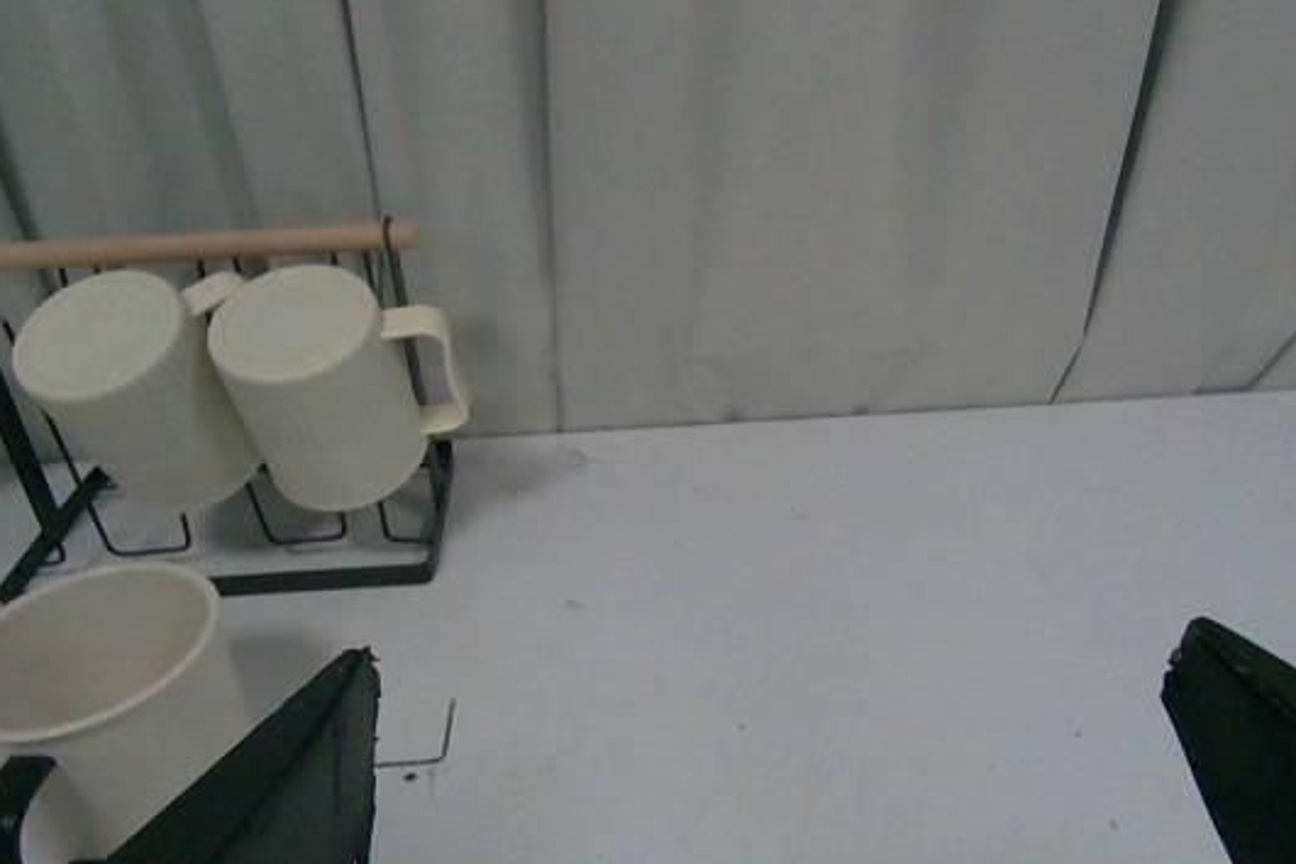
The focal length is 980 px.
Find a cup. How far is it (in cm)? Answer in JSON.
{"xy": [303, 357], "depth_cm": 41.9}
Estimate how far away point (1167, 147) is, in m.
0.546
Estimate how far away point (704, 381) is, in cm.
64.0
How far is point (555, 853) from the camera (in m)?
0.378
